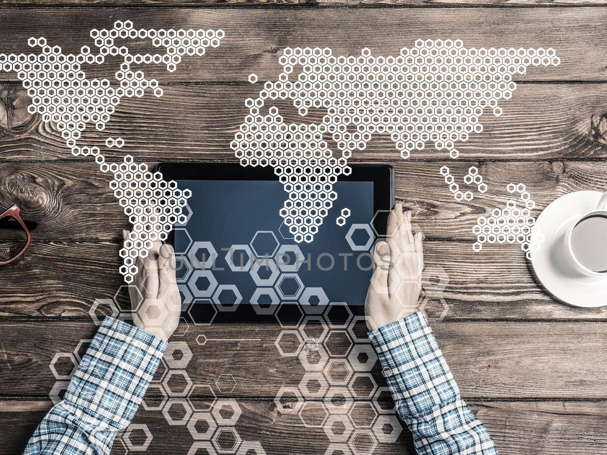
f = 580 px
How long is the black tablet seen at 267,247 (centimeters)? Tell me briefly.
Looks like 23.6cm.

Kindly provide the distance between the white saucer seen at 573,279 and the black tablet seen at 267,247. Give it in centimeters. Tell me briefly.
~33.0cm

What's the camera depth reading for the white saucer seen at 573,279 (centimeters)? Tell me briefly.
Depth: 61.6cm.

